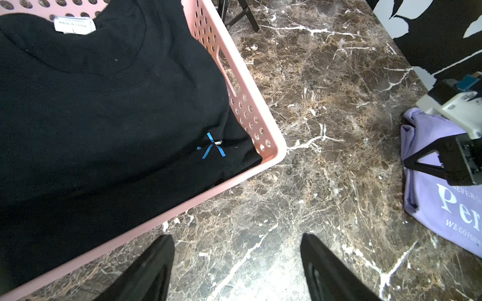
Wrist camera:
- how far left-right is the pink basket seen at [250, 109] relative to the hand
In cm, please.
- 1.5 cm right
- find the forward offset of the pink basket from the fingertips along the tool axis
In cm, please.
- 13.6 cm
- image from the wrist: is it up or down to get on the pink basket
- up
